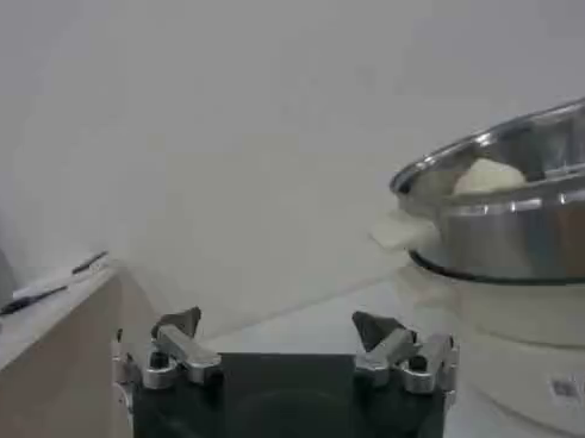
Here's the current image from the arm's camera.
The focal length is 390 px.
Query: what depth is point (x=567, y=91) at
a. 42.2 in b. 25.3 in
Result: b
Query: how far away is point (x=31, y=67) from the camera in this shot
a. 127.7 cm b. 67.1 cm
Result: b
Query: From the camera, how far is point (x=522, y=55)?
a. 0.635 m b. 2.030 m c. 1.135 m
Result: a
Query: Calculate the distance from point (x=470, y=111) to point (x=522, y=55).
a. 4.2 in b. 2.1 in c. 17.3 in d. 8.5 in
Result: a
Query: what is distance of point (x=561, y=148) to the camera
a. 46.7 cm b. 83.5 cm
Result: a
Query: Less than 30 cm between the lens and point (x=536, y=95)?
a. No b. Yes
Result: a
